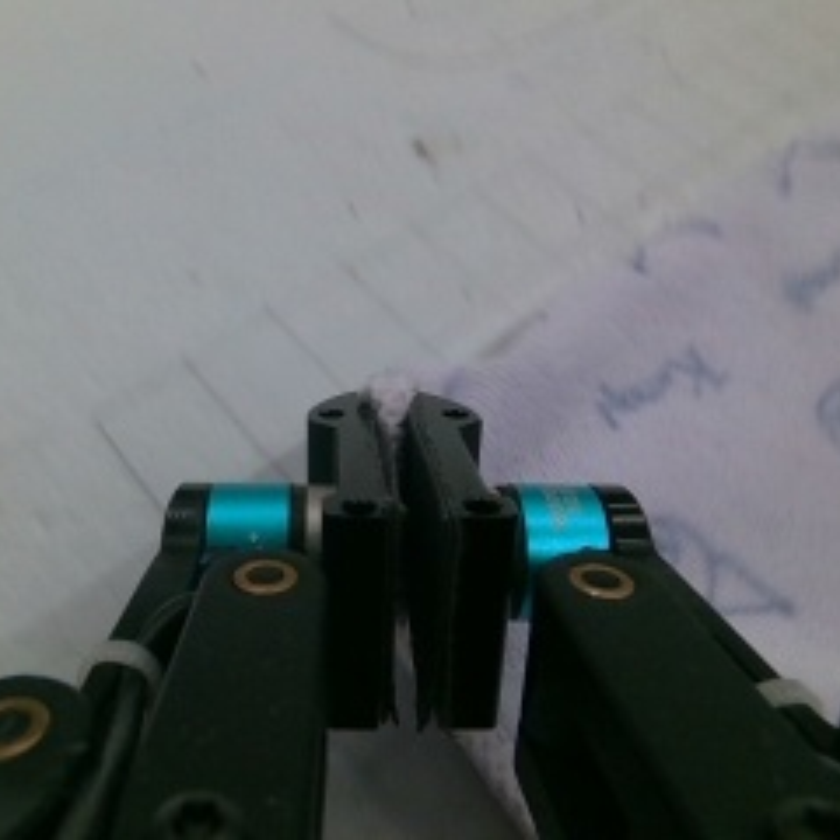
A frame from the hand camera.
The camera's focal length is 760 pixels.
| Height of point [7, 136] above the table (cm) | 0 |
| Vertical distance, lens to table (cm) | 11 |
